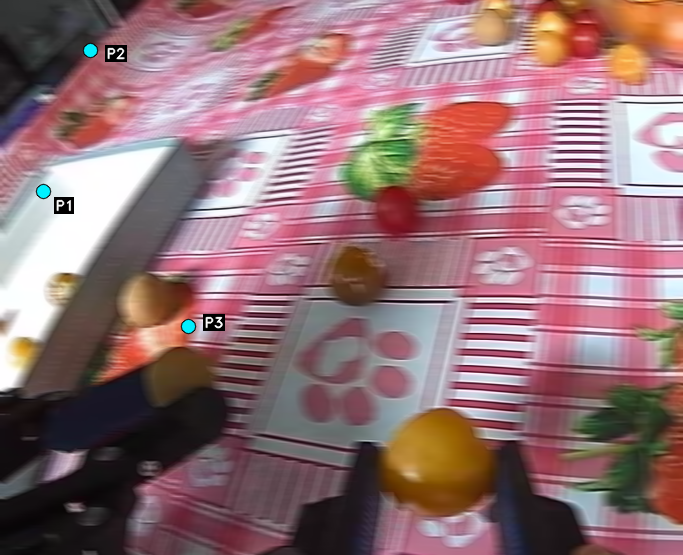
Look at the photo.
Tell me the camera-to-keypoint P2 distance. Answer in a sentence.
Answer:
Keypoint P2 sits about 184.4 centimeters away.
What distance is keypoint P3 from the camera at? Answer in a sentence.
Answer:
That's 25.1 centimeters.
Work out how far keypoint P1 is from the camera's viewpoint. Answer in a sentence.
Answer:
I'd say 41.7 centimeters.
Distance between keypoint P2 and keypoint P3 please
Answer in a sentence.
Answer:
That's roughly 208.4 centimeters.
